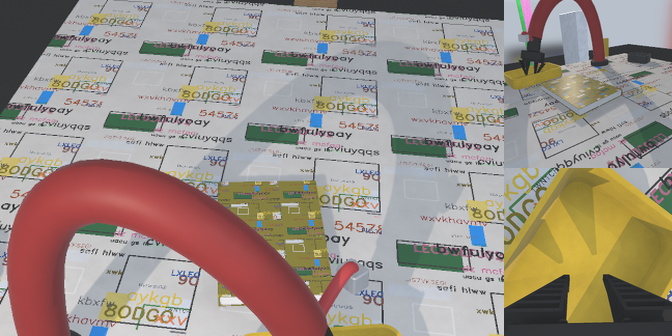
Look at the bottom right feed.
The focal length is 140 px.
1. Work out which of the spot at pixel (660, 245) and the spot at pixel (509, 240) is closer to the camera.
The spot at pixel (509, 240), it seems.
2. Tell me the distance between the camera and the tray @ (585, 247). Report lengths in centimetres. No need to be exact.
Around 15 centimetres.
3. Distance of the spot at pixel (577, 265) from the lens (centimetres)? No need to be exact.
The spot at pixel (577, 265) sits about 15 centimetres away.
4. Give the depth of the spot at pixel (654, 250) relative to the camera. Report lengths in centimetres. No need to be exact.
About 17 centimetres.
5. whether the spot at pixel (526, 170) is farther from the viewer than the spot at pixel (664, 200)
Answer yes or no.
No
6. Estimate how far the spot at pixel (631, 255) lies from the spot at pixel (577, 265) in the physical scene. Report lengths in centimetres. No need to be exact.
Roughly 6 centimetres in a straight line.
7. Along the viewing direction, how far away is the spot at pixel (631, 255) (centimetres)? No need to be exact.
It's about 16 centimetres away.
